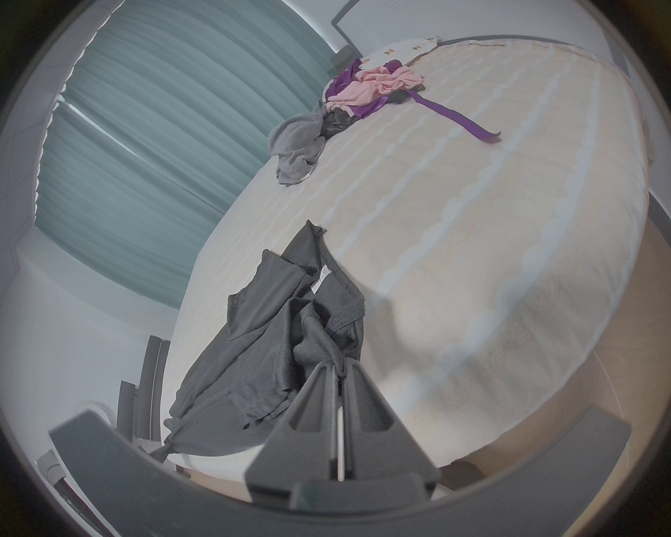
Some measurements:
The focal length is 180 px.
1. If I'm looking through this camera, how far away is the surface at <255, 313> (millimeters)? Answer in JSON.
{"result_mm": 232}
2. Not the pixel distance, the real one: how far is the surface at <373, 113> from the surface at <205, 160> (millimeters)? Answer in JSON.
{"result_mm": 1495}
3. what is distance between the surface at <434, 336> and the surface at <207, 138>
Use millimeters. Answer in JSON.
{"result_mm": 1783}
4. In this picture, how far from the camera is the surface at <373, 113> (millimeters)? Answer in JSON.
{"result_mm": 356}
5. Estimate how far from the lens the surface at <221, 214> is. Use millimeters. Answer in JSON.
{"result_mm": 1497}
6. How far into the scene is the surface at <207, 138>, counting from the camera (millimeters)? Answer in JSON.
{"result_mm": 1052}
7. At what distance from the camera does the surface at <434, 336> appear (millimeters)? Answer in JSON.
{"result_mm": 108}
